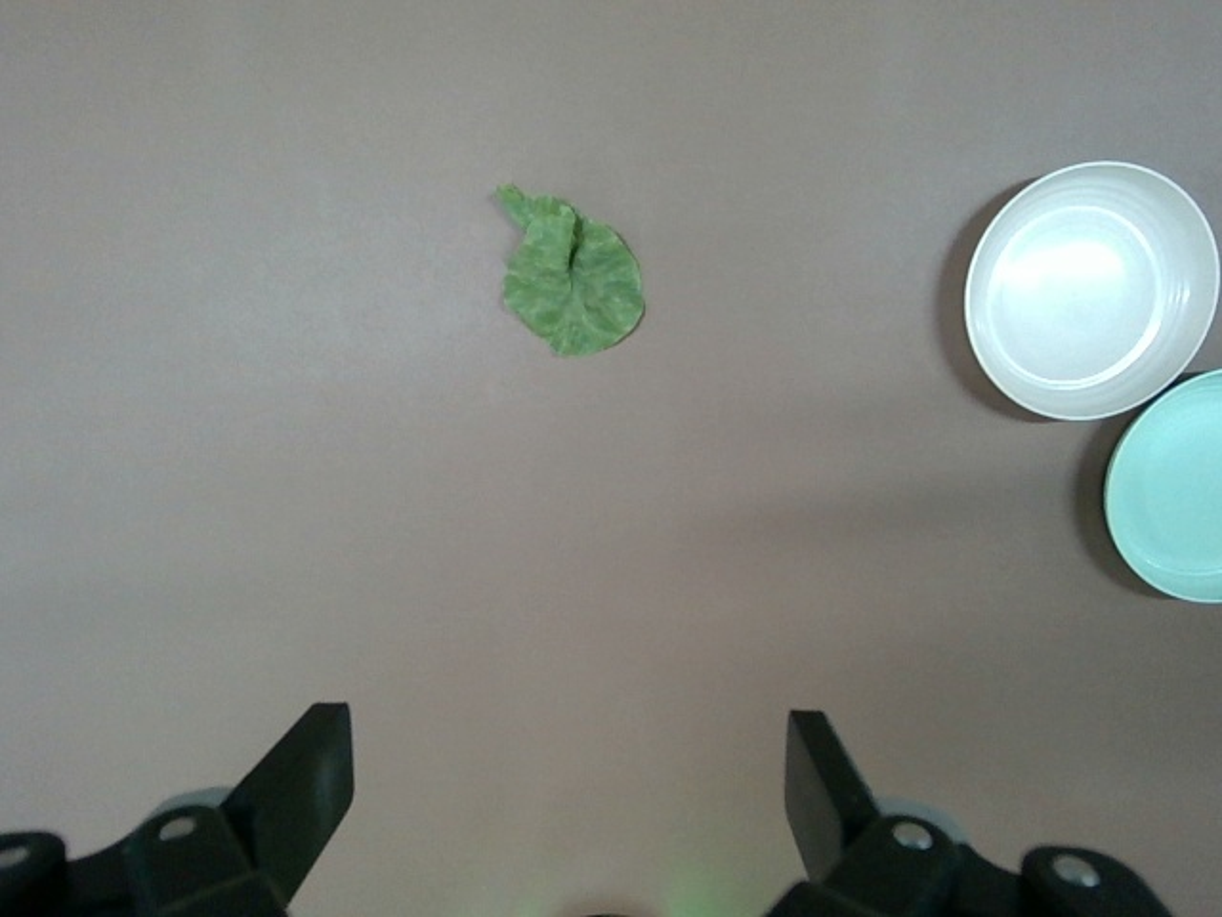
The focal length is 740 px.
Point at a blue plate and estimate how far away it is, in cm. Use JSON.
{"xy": [1165, 476], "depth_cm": 61.4}
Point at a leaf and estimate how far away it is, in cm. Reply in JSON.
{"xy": [575, 276], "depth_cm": 60.0}
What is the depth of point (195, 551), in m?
0.65
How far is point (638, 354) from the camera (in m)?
0.61
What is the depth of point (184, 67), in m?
0.58
